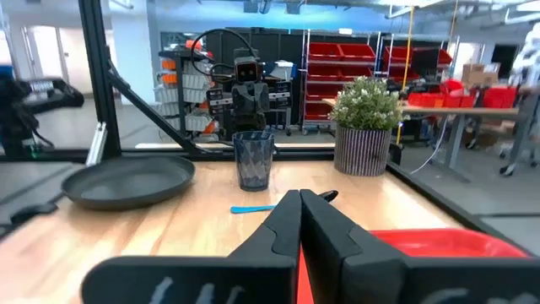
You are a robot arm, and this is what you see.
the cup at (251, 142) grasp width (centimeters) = 7.4
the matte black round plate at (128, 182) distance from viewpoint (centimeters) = 59.0
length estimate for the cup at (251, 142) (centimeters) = 13.0
